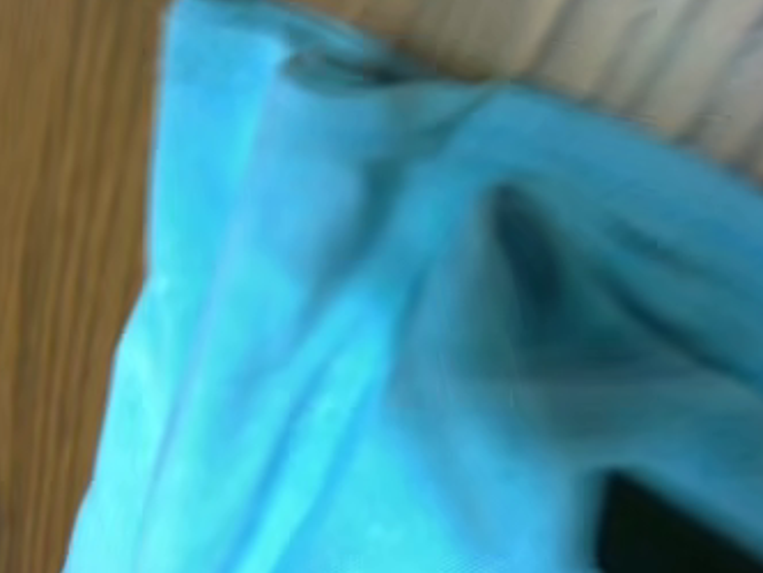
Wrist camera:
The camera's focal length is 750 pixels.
How much do the fingers need to go left or right to get in line with the cloth at (481, 304)? In cm, please. Answer in JSON. Count right as positive.
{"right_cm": 3.7}
I'd like the distance from the camera to the cloth at (481, 304). In cm, please. Answer in JSON.
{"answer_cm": 13.9}
